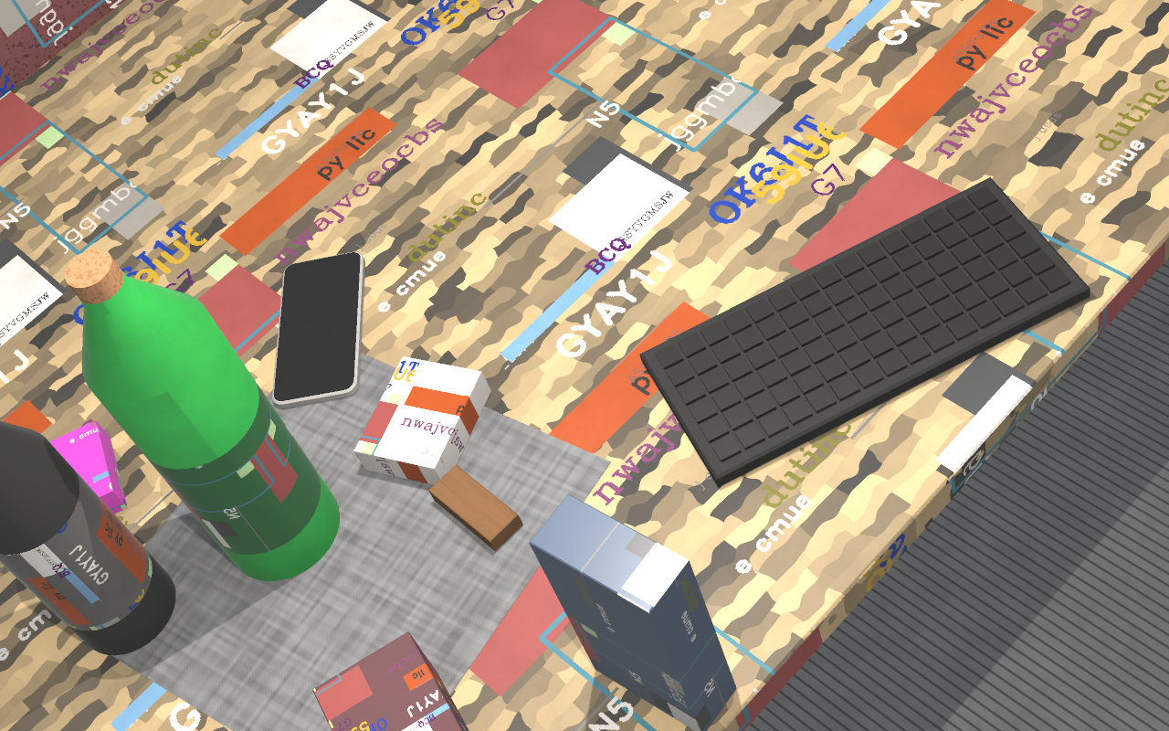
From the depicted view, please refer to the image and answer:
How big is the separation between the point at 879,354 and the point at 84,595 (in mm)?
581

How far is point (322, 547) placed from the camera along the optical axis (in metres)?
1.185

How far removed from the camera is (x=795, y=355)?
1175 millimetres

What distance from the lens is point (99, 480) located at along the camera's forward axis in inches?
49.14

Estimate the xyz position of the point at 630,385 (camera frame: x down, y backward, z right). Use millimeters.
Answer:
(15, -1216, 35)

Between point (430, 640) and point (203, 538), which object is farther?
point (203, 538)

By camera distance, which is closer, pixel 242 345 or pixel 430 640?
pixel 430 640

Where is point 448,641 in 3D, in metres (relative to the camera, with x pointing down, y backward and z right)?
(0.191, -1.123, -0.094)

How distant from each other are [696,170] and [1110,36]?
349mm

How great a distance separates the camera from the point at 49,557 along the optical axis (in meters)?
1.074

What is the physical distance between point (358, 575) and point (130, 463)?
0.239 meters

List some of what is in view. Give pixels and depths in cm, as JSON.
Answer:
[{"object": "phone", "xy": [320, 330], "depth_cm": 131.0}, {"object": "box", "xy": [636, 611], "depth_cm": 91.9}]

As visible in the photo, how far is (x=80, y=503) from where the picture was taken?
108.1cm

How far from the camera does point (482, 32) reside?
149.2 centimetres

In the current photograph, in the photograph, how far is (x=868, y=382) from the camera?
3.763 ft

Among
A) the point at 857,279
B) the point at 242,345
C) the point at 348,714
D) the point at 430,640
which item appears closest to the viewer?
the point at 348,714

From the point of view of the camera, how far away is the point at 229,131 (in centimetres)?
149.4

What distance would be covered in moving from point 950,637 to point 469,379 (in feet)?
2.660
